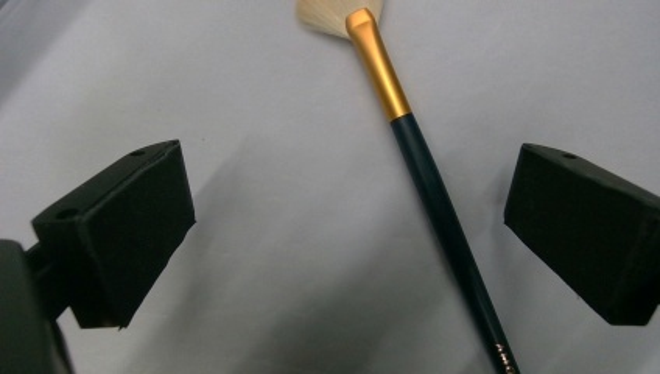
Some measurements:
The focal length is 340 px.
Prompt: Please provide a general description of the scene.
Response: A brush with a dark handle, a gold-coloured collar and pale bristles lies diagonally on a plain, light grey surface. Two black gripper fingers are visible at the left and right, with the brush lying between them. Soft shadows fall across the surface.

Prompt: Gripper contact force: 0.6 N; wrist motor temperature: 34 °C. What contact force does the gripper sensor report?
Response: The gripper sensor reports a contact force of 0.6 N.

Prompt: Camera distance of the fan brush located at [424, 167]? [m]
Response: Around 0.103 m.

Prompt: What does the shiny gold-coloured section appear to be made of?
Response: The shiny gold-coloured section appears to be made of metal.

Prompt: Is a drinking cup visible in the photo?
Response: No, there is not.

